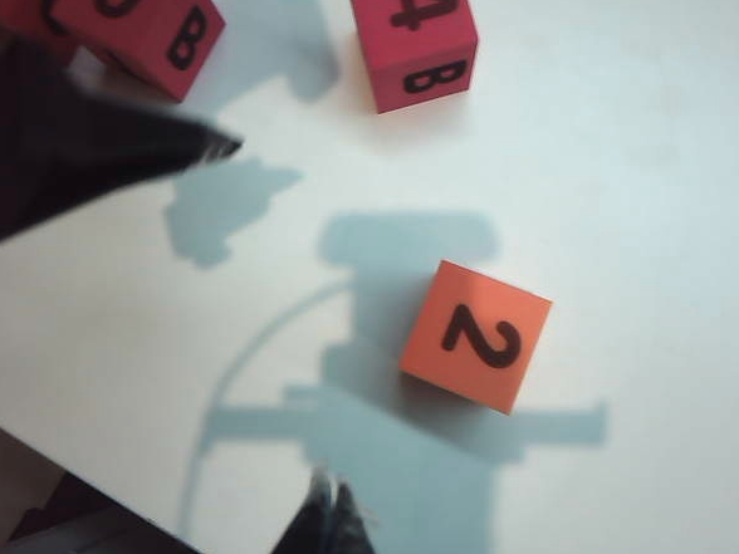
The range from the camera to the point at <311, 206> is 302 millimetres.
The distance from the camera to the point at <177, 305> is 303 millimetres.
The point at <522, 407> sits 282 millimetres from the camera.
